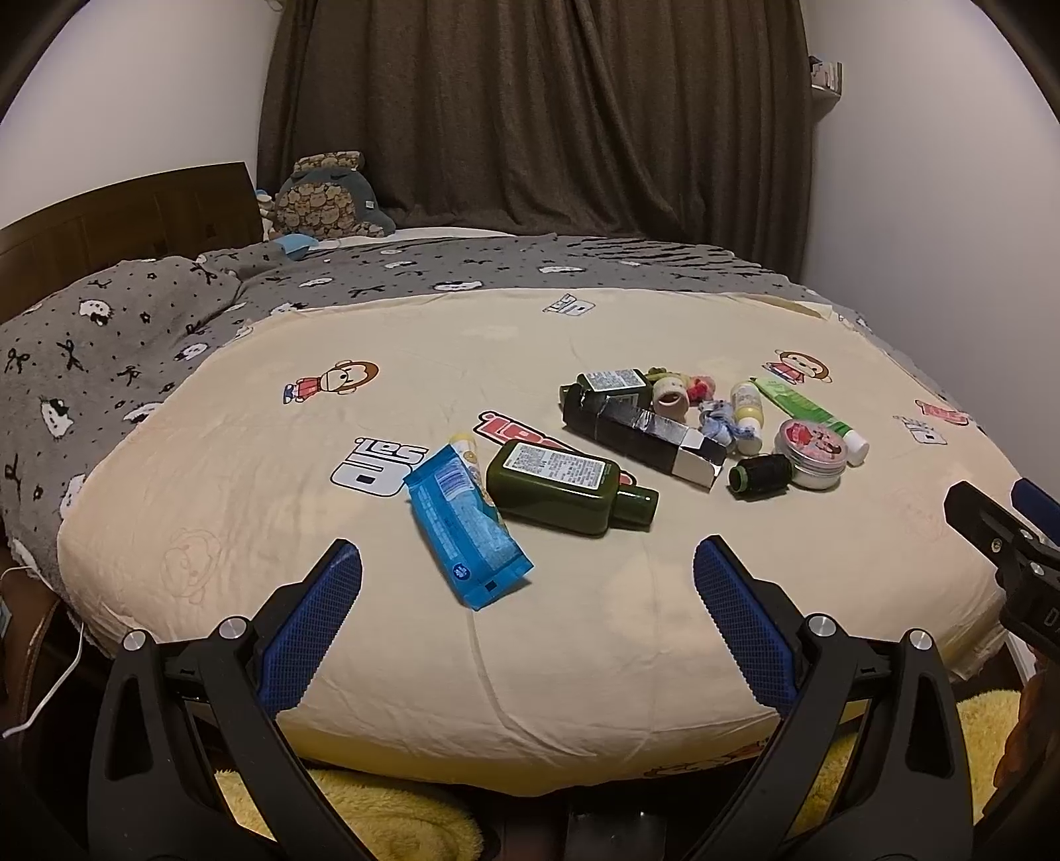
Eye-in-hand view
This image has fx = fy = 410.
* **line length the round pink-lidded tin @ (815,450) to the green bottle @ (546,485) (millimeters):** 218
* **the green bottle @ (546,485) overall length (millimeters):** 107
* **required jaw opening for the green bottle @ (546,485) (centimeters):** 4.9
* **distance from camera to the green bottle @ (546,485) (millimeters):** 241
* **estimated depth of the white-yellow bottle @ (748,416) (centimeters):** 32.0
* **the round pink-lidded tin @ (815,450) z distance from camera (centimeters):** 26.7
